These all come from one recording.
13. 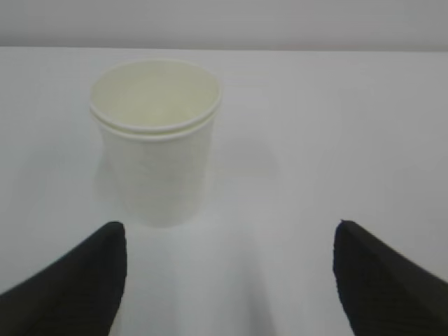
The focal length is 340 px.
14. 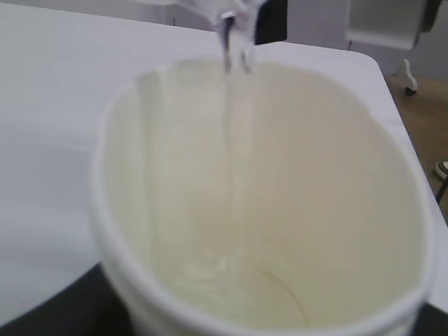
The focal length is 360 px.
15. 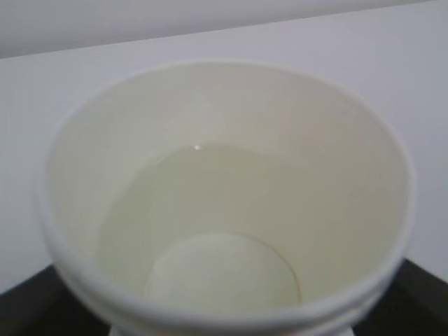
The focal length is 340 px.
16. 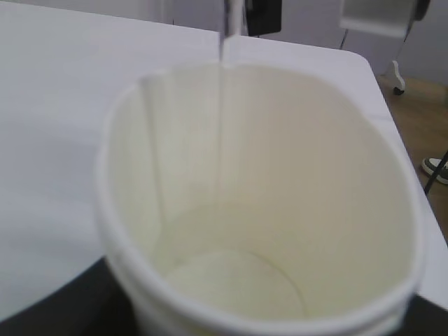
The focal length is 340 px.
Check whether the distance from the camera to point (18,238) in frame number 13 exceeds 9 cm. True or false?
True
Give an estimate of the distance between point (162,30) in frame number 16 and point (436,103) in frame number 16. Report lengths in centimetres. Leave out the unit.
170.5
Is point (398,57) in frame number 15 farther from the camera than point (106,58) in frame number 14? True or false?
False
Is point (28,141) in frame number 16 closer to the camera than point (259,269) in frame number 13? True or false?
False
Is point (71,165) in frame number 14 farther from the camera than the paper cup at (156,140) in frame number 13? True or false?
True
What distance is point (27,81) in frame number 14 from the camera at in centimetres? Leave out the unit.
35.3
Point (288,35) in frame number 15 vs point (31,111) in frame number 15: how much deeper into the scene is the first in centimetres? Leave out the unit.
11.9
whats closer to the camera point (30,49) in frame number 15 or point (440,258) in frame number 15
point (440,258) in frame number 15
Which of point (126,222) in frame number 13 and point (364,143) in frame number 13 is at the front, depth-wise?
point (126,222) in frame number 13
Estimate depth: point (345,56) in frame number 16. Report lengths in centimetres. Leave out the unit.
45.8
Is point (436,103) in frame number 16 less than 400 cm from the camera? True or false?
True
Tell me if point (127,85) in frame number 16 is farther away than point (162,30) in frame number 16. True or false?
False
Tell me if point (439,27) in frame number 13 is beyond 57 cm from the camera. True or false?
False
